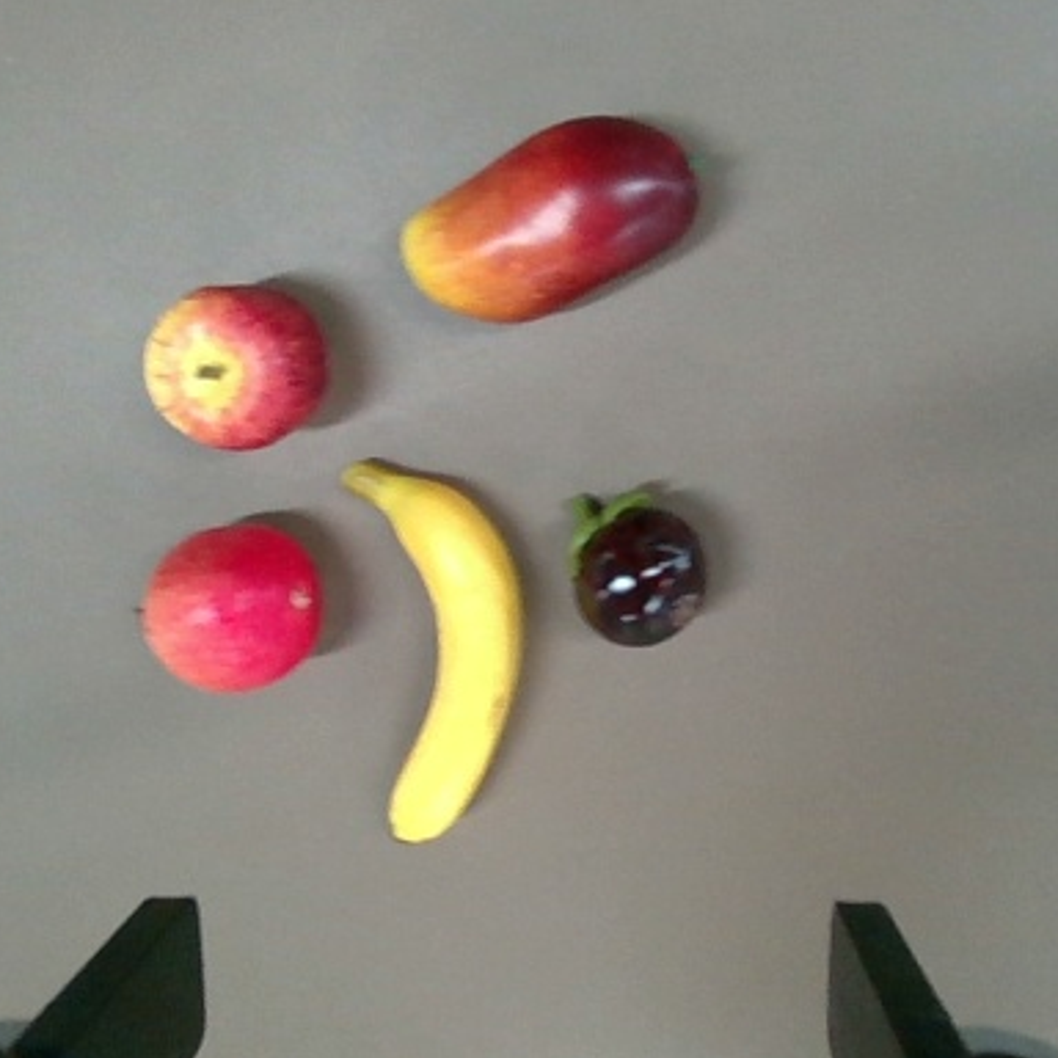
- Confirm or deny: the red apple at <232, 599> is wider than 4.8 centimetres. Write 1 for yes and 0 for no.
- 1
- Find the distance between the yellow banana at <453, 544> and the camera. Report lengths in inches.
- 18.7 inches.
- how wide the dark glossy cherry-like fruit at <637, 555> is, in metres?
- 0.057 metres.
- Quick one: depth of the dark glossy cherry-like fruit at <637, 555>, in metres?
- 0.449 metres.
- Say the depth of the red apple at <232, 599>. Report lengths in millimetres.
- 465 millimetres.
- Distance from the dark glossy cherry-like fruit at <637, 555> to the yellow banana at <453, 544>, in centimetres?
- 8.4 centimetres.
